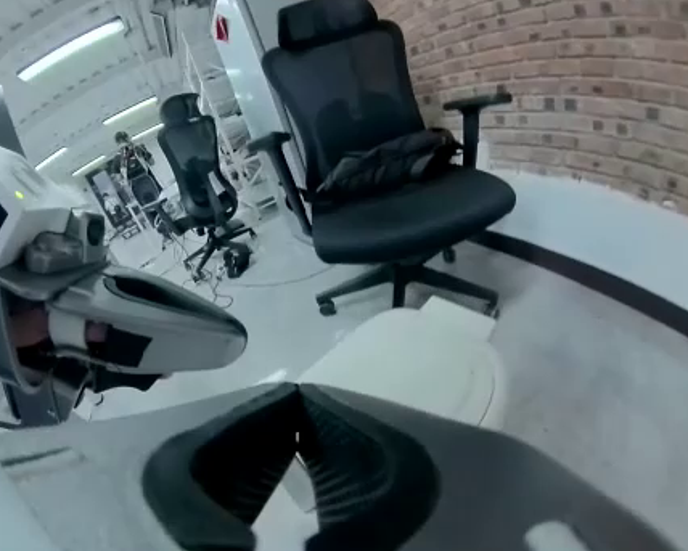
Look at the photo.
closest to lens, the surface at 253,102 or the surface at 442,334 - the surface at 442,334
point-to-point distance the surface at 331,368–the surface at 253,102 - 1391 mm
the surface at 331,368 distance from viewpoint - 307 mm
